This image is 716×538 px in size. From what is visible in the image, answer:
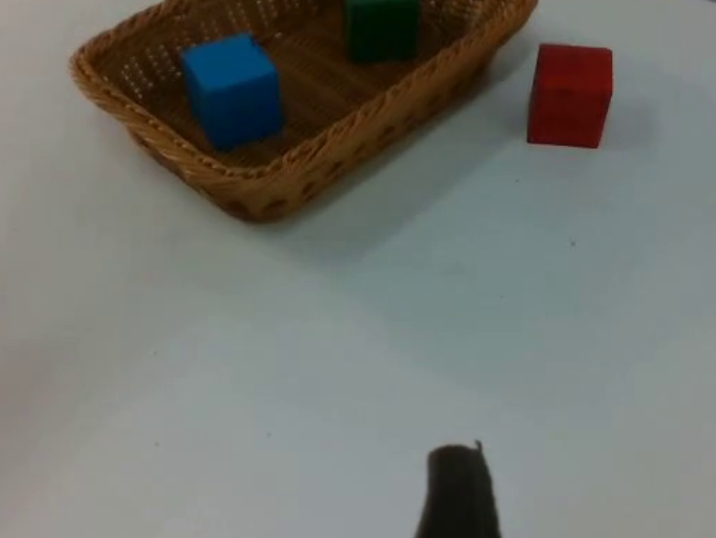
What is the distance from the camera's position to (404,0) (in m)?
0.603

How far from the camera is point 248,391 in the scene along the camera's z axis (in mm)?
465

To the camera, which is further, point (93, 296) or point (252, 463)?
point (93, 296)

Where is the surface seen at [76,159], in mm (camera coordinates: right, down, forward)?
(-194, -76, 594)

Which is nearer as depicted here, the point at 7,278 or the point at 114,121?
the point at 7,278

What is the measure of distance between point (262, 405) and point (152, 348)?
7.7cm

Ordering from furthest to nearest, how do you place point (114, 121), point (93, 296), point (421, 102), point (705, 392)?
point (114, 121) > point (421, 102) > point (93, 296) > point (705, 392)

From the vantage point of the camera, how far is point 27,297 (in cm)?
51.2

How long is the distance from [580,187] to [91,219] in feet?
1.050

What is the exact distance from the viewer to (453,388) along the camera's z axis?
463 millimetres

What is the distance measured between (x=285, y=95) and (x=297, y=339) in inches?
8.31

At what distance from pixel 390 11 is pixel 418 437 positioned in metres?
0.316

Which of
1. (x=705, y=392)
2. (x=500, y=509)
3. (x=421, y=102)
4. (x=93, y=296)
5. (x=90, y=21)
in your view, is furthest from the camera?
(x=90, y=21)

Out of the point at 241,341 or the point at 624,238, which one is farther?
the point at 624,238

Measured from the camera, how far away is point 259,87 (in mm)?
556

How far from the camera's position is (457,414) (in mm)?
453

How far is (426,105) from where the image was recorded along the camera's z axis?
0.587 meters

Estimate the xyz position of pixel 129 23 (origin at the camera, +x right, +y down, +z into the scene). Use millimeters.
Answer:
(-156, -168, 589)

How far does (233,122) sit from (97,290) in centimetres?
14.2

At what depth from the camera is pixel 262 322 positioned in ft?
1.627

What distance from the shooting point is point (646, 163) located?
579 mm

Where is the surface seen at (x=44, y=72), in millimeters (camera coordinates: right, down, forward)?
(-240, -151, 661)

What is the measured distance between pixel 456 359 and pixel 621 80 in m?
0.289
